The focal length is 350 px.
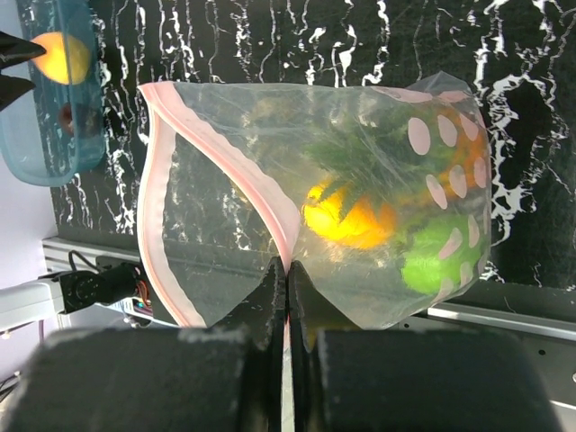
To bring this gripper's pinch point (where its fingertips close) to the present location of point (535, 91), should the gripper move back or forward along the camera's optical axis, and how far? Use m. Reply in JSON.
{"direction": "forward", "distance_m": 0.190}

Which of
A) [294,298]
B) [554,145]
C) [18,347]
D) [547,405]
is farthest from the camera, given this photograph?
[18,347]

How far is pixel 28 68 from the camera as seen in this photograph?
70.8cm

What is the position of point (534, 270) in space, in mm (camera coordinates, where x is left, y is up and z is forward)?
(-258, -54, 370)

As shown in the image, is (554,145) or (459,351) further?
(554,145)

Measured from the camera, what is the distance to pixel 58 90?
681 millimetres

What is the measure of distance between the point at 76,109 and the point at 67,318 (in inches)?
20.87

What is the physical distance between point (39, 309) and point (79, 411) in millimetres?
607

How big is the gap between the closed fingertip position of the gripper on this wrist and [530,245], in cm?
33.4

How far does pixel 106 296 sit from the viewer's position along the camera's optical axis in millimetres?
608

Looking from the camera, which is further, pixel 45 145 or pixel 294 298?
pixel 45 145

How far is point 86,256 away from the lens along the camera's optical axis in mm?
750

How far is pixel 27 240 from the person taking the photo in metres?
0.799

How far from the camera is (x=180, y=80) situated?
538 millimetres

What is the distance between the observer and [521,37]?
0.335m

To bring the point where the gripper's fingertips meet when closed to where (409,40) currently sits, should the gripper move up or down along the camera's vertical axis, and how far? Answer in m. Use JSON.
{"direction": "up", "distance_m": 0.215}

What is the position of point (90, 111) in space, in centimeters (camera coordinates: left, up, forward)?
(35.4, 19.1, 61.3)

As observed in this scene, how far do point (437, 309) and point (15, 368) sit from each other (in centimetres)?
91.7

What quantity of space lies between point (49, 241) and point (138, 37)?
0.536 meters

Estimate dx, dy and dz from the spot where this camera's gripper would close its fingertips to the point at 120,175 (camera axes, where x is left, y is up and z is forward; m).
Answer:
(0.315, 0.100, 0.498)

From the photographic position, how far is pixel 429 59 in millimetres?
375

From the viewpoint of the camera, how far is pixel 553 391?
374mm

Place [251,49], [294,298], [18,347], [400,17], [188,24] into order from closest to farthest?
[294,298] → [400,17] → [251,49] → [188,24] → [18,347]

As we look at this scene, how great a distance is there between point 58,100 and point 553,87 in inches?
31.59

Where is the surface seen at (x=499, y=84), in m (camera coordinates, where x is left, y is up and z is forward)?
(-0.209, 0.137, 0.351)

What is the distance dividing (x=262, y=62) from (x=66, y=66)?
34.2 cm

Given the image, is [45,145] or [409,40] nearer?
[409,40]
